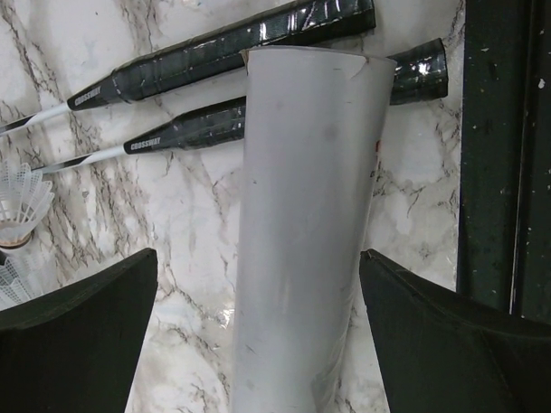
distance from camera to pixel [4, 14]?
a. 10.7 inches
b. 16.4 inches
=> a. 10.7 inches
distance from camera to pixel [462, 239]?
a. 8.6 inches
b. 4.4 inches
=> a. 8.6 inches
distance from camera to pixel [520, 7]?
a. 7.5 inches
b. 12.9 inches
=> a. 7.5 inches
